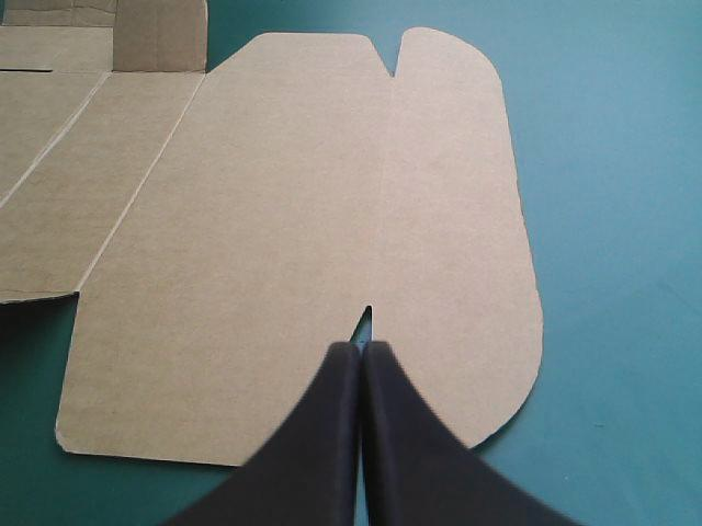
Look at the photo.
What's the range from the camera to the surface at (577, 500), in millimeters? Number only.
242

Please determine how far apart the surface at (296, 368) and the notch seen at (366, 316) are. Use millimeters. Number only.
52

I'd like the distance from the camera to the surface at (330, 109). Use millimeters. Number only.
438

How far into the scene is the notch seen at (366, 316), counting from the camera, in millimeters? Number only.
307

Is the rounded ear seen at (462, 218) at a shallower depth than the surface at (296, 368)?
No

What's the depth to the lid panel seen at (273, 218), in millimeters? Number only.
353

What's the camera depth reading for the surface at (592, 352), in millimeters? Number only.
297

